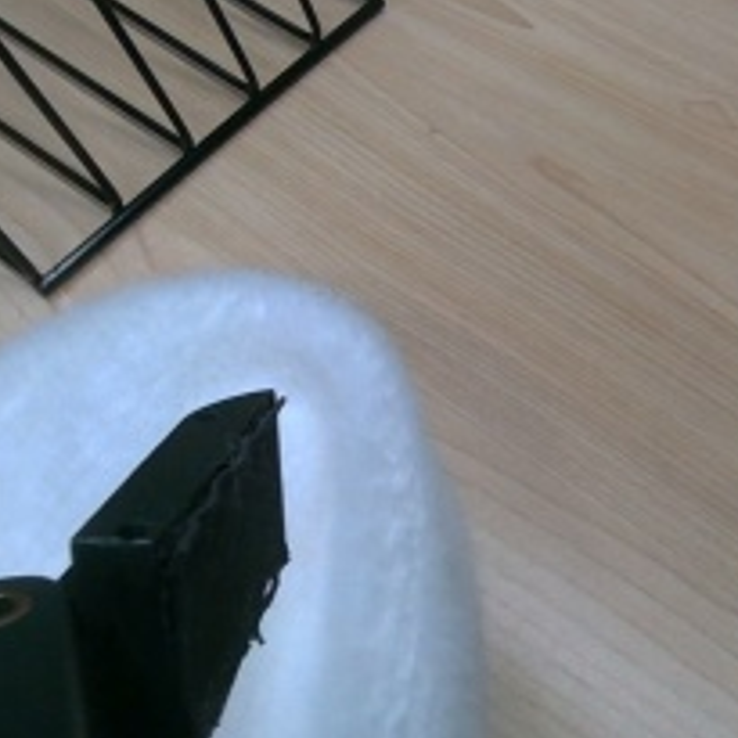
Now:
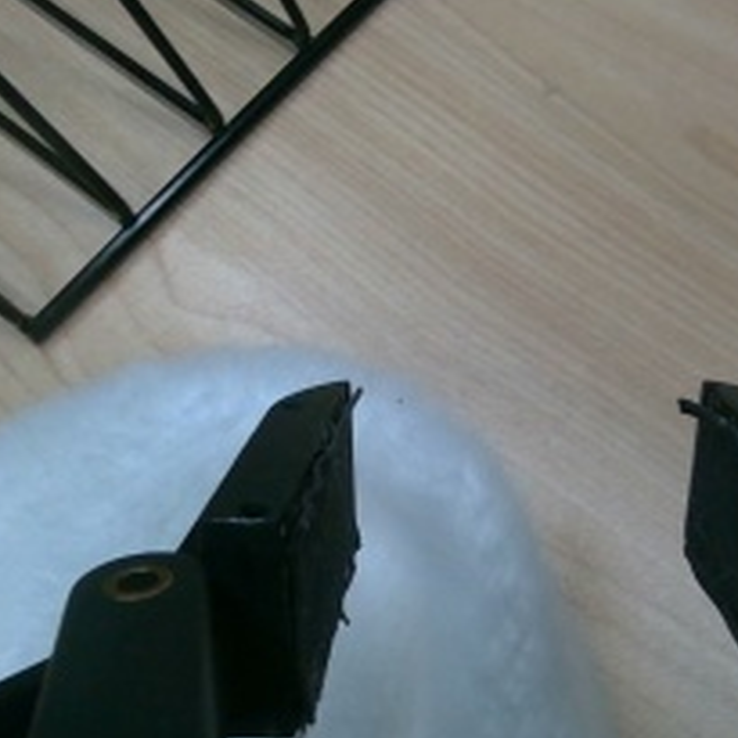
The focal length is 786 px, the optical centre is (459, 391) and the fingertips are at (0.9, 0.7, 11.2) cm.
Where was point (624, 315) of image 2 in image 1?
[484, 278]
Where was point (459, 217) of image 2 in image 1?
[365, 214]
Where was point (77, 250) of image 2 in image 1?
[77, 231]
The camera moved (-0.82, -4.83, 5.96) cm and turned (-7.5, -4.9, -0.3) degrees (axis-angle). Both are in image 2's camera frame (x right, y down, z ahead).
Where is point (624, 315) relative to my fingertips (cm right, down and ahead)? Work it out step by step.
Same point in image 1: (484, 278)
Lens distortion: small
Corrected for the turn = (484, 278) rotated by (7.5, 4.9, 0.3) degrees = (554, 169)
Shift in y = 169 - 315 = -146 px
Pixels from centre = 169 - 391 = -222 px
Depth = (focal length * move down - pixels from centre * move ahead) / shift = (786 * (-4.83) - (-222) * 5.96) / (-146) = (-3796.38 - (-1323.12)) / (-146) = -2473.26 / (-146) = 16.9 cm
Right of the camera = (x - centre x) * depth / focal length = (624 - 459) * 16.9 / 786 = 3.5 cm
Down from the camera = (y - centre y) * depth / focal length = (315 - 391) * 16.9 / 786 = -1.6 cm
Offset = (right, down, depth) - fingertips = (3.5, -1.6, 16.9) - (0.9, 0.7, 11.2) = (2.6, -2.3, 5.7) cm
Between the fingers? no
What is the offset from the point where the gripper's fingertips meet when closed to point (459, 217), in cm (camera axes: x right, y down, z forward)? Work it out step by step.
Same point in image 1: (365, 214)
Lens distortion: small
Corrected for the turn = (365, 214) rotated by (7.5, 4.9, 0.3) degrees = (432, 103)
Shift in y = 103 - 217 = -114 px
Pixels from centre = 103 - 391 = -288 px
Depth = (focal length * move down - pixels from centre * move ahead) / shift = (786 * (-4.83) - (-288) * 5.96) / (-114) = (-3796.38 - (-1716.48)) / (-114) = -2079.9 / (-114) = 18.2 cm
Right of the camera = (x - centre x) * depth / focal length = (459 - 459) * 18.2 / 786 = 0.0 cm
Down from the camera = (y - centre y) * depth / focal length = (217 - 391) * 18.2 / 786 = -4.0 cm
Offset = (right, down, depth) - fingertips = (0.0, -4.0, 18.2) - (0.9, 0.7, 11.2) = (-0.9, -4.7, 7.0) cm
Between the fingers? no
